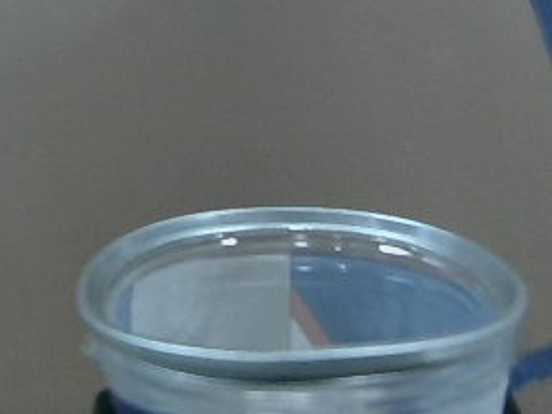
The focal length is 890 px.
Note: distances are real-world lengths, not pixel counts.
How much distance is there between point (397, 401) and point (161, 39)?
0.593 feet

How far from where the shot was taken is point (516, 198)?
0.968ft

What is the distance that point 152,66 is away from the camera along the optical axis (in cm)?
27.4

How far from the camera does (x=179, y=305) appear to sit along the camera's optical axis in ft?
0.592

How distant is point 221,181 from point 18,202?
0.063 metres

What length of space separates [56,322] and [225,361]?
0.165 meters

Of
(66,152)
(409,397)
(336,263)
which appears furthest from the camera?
(66,152)

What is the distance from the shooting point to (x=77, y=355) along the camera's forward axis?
27.3cm

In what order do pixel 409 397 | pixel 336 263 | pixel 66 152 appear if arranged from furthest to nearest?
pixel 66 152, pixel 336 263, pixel 409 397

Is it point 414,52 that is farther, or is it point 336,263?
point 414,52

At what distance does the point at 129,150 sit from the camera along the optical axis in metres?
0.274

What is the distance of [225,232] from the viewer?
0.186 metres

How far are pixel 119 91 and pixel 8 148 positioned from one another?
0.038 m

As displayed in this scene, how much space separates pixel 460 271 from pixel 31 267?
129mm

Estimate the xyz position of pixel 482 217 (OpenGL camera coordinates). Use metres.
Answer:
(0.067, -0.003, -0.293)

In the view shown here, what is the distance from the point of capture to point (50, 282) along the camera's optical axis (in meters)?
0.271

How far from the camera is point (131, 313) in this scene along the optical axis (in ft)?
0.570

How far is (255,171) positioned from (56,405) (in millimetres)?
93

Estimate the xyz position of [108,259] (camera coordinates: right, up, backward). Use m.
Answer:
(-0.033, -0.010, -0.178)

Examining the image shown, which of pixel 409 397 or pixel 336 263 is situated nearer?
pixel 409 397

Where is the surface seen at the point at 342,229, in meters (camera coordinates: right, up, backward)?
(0.014, -0.005, -0.191)

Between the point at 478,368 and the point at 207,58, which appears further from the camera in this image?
the point at 207,58

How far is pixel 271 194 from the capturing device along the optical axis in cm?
28.1
